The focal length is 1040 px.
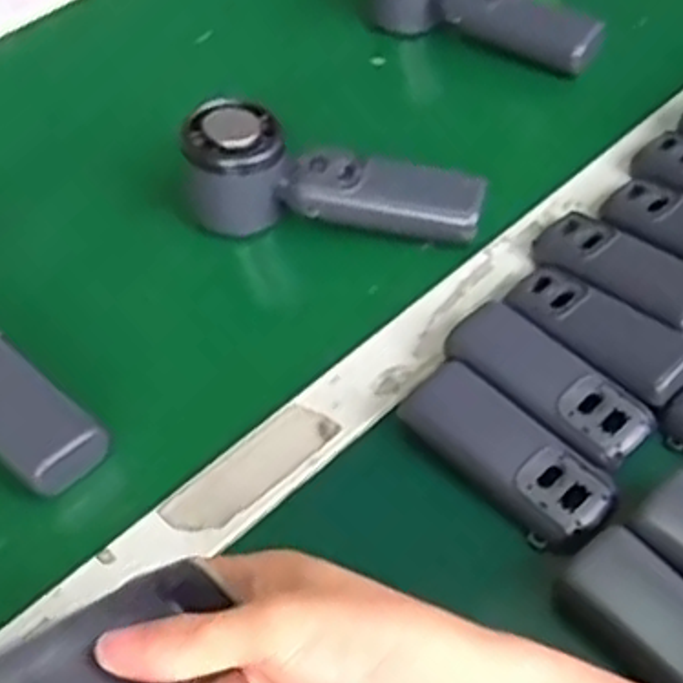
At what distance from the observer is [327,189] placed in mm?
577

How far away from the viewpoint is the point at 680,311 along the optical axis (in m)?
0.50

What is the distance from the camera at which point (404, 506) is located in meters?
0.47

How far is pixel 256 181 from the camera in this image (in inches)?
22.93

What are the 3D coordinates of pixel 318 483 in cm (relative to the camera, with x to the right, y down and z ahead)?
(-1.0, 6.7, 48.5)

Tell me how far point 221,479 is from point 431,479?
9.8 centimetres

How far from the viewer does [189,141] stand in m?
0.57

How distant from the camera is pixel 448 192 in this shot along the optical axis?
567 mm

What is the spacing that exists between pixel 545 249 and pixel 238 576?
0.874 feet

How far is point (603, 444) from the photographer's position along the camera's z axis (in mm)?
460

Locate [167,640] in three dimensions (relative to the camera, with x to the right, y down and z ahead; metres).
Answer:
(-0.058, 0.100, 0.348)

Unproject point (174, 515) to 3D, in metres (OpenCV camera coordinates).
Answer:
(-0.074, 0.079, 0.475)

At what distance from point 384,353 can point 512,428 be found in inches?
3.50

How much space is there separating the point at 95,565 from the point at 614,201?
1.090 ft

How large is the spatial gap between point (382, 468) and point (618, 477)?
0.11 metres

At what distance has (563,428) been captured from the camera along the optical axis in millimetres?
466

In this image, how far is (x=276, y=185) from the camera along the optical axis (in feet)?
1.93
